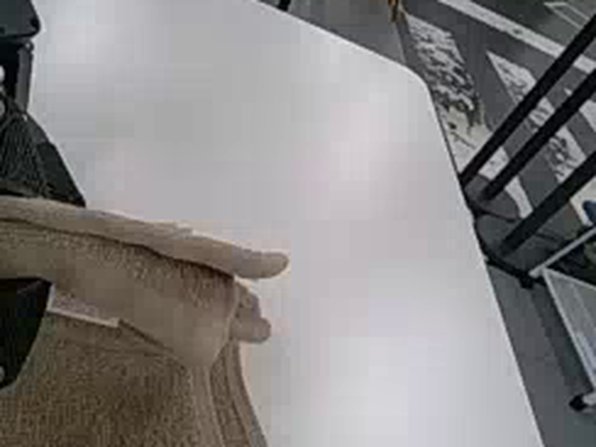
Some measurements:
How far back from pixel 108,62 is pixel 541,116 along the optical axis?
A. 196.5 inches B. 121.1 inches
Answer: B
Distance of pixel 67,313 from camera < 20 inches?
A. No B. Yes
Answer: B
What's the depth of pixel 277,404 in this frame?
A. 54.4 inches B. 11.1 inches C. 32.0 inches D. 18.8 inches
Answer: B
I'd like the distance from the camera to pixel 255,67.
A. 20.9 inches B. 14.0 inches
Answer: A
